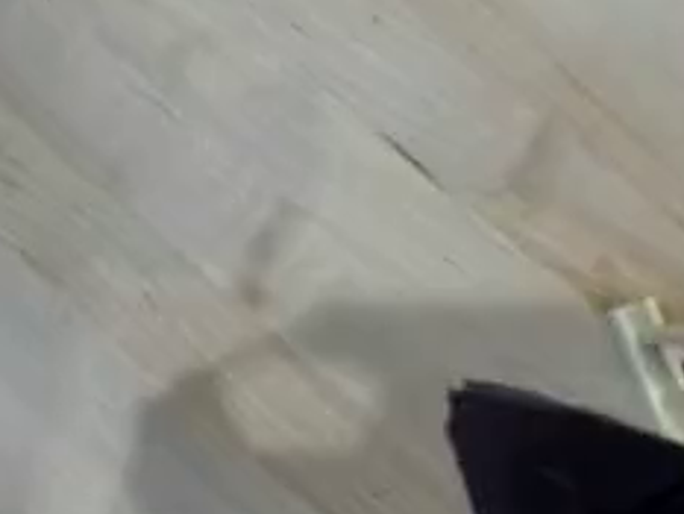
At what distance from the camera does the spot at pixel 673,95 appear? 456 millimeters.
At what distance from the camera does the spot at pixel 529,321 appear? 448 millimeters.
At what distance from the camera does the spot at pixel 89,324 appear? 442 millimeters.
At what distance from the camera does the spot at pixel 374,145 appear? 450 millimeters.
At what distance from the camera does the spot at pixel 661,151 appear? 454 millimeters.
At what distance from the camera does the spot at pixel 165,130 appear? 448 millimeters.
